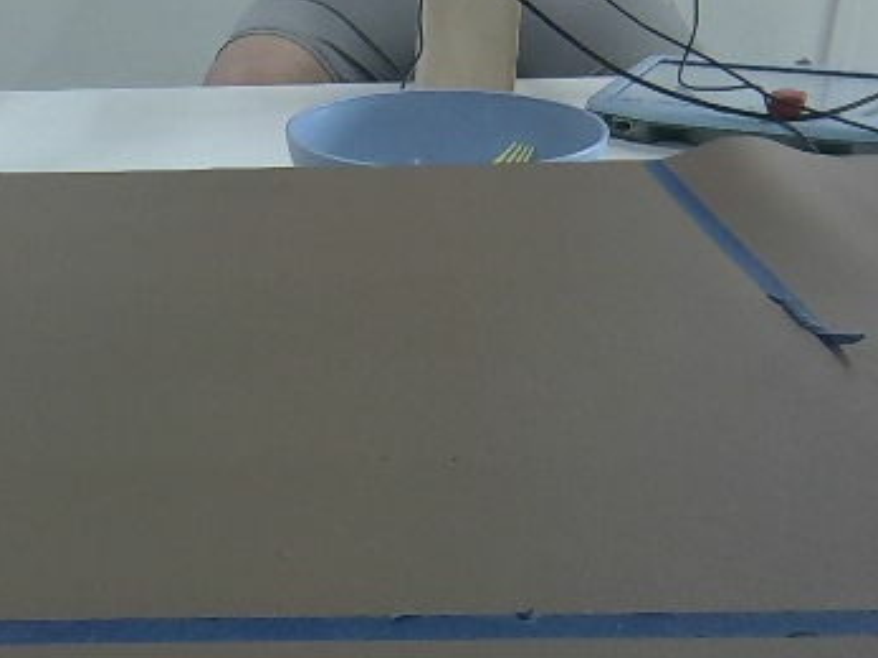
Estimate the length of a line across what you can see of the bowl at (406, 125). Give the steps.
Physical size ≈ 19.7 cm
Edge pixels: (286, 130), (603, 122)
Size in pixels = √((603 − 286)² + (130 − 122)²) = 317 px
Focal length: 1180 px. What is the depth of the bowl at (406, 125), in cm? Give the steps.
Depth = focal length × physical size ÷ size in pixels = 1180 × 19.7 ÷ 317 = 73.3 cm
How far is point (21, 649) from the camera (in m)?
0.289
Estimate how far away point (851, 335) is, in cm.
43.1
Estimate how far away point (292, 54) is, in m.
1.317
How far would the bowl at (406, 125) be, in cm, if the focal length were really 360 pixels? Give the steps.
Depth = focal length × physical size ÷ size in pixels = 360 × 19.7 ÷ 317 = 22.4 cm
